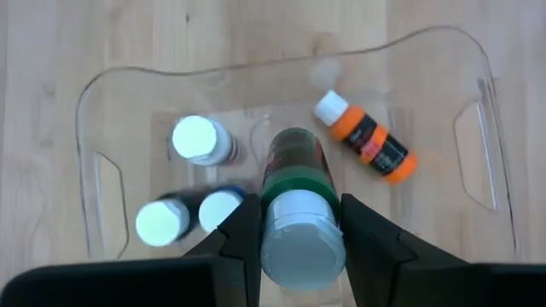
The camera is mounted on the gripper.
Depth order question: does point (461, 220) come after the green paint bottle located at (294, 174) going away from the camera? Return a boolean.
True
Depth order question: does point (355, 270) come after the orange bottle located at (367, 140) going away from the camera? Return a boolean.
False
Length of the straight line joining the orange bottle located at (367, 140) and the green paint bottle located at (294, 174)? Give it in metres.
0.154 m.
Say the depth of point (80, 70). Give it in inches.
10.5 in.
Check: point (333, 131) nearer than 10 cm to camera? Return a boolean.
False
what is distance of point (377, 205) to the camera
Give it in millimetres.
265 mm.
